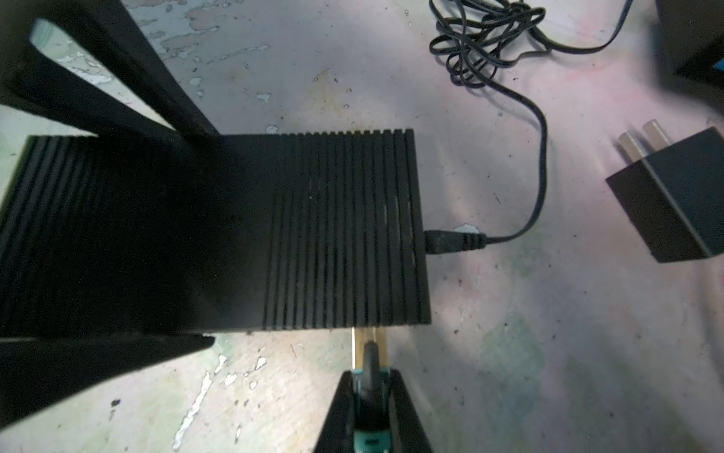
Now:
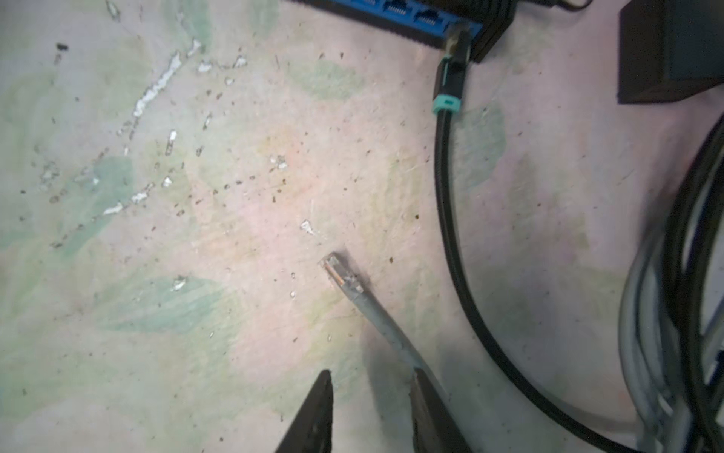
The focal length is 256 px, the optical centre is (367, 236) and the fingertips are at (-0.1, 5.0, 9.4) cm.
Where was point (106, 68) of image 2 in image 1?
[150, 409]
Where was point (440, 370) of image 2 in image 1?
out of view
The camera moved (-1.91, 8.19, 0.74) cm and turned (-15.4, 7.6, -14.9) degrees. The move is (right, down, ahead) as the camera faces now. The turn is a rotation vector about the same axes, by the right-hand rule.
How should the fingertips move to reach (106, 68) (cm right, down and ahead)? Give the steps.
Same point in image 1: (150, 409)
Lens distortion: small, but non-square pixels can throw off triangulation
Depth by eye ≈ 11.1 cm
Right of the camera ≈ -11.4 cm
Down from the camera ≈ -6.9 cm
From the fingertips = (right, down, depth) - fingertips = (-11.4, -6.9, 11.1) - (-0.1, 5.0, 9.4) = (-11.3, -11.9, 1.7) cm
Is that point where the fingertips would close? no
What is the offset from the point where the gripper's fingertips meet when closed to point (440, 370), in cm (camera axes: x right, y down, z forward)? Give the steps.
Same point in image 1: out of view, so can't triangulate
Depth by eye ≈ 13.7 cm
Right of the camera ≈ 3.8 cm
Down from the camera ≈ 6.7 cm
From the fingertips = (right, down, depth) - fingertips = (3.8, 6.7, 13.7) - (-0.1, 5.0, 9.4) = (3.9, 1.7, 4.3) cm
Is that point where the fingertips would close? no
